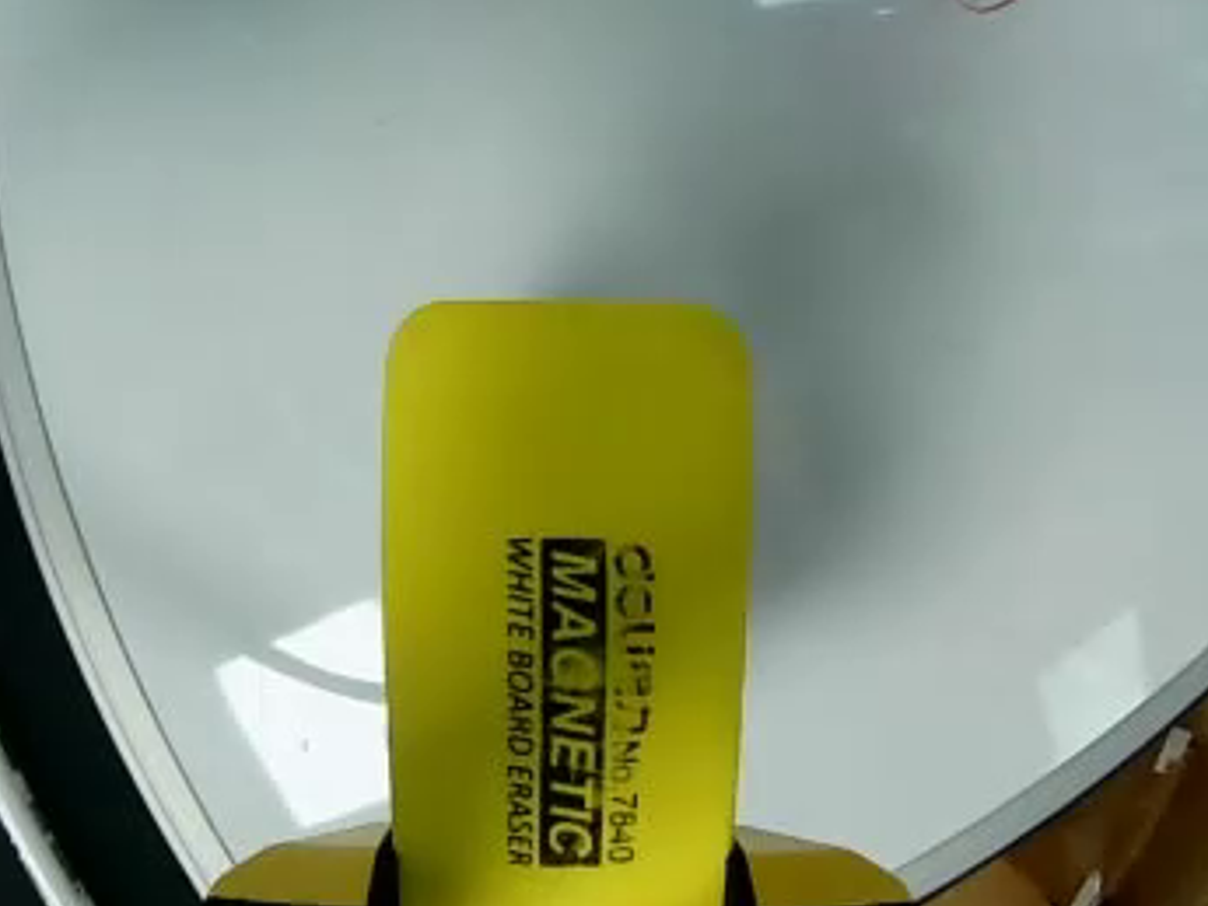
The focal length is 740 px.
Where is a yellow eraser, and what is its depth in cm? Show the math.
Position in the image: (568, 439)
Edge pixels: (385, 665), (739, 671)
Size in pixels = sqrt((739 - 385)^2 + (671 - 665)^2) = 354 px
True size ≈ 4.3 cm
Depth = focal length * true size / size in pixels = 740 * 4.3 / 354 = 9.0 cm
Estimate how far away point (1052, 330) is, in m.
0.187
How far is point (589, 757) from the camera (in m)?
0.086
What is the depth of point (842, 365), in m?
0.184
